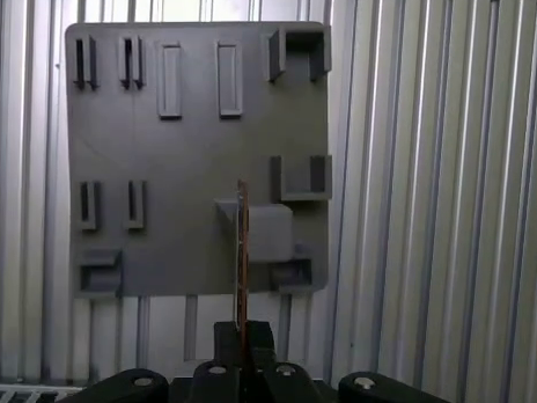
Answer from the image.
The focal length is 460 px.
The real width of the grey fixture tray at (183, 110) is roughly 19.9 cm.
